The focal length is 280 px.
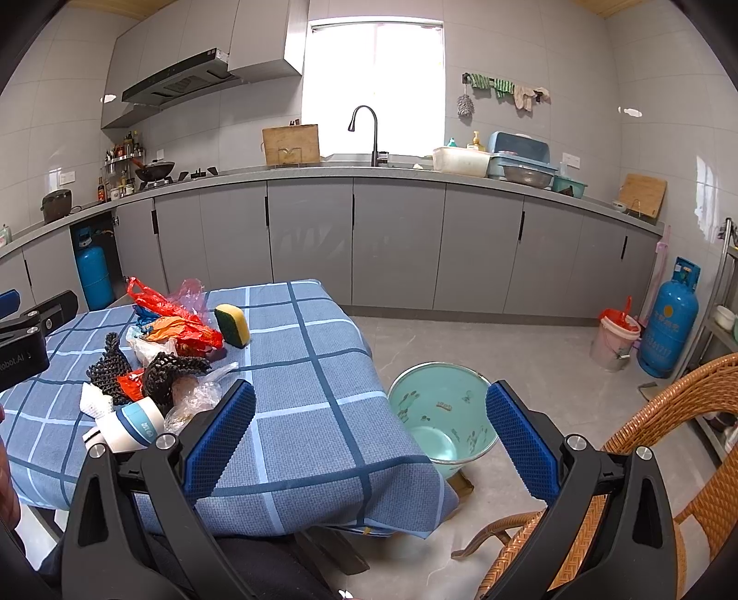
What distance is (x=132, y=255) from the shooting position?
144.0 centimetres

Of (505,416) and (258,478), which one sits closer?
(505,416)

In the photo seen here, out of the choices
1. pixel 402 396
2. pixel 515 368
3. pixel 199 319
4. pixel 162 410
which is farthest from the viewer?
pixel 515 368

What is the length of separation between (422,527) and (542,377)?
3.624 feet

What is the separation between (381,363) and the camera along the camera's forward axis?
3.971ft

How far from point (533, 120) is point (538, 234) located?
3.164 ft

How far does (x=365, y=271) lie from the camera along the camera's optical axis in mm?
1412

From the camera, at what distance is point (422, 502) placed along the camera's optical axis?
0.922 ft

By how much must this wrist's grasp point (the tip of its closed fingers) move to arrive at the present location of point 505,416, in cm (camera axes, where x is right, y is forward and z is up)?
(4.9, -3.9, -0.5)

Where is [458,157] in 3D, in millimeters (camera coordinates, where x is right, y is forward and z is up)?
(407, 1142, 668)

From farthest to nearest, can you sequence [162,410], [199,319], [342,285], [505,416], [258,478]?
[342,285] → [199,319] → [162,410] → [258,478] → [505,416]

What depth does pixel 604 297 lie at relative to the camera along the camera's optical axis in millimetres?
1353

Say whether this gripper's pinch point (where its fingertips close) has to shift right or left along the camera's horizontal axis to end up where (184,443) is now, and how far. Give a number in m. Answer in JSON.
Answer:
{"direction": "left", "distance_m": 0.057}

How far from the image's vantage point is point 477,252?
4.336 feet

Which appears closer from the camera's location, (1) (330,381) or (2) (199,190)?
(1) (330,381)

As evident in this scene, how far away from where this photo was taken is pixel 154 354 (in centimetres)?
31.3

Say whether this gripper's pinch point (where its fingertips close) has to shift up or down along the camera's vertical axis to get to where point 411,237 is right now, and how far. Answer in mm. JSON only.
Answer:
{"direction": "up", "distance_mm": 350}

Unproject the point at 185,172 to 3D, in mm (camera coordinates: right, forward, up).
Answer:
(-1177, 1408, 836)

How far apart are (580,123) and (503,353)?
182.4 centimetres

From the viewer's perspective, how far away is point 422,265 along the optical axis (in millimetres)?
1374

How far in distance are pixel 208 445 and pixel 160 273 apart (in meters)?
1.951

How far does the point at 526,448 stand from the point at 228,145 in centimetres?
223.1

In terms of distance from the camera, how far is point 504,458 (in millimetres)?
748

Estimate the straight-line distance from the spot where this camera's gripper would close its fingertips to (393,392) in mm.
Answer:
402

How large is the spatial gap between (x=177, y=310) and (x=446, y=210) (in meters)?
1.168

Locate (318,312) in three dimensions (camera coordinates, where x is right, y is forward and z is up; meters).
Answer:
(-0.102, 0.571, -0.019)

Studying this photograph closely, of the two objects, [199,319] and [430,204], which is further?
[430,204]
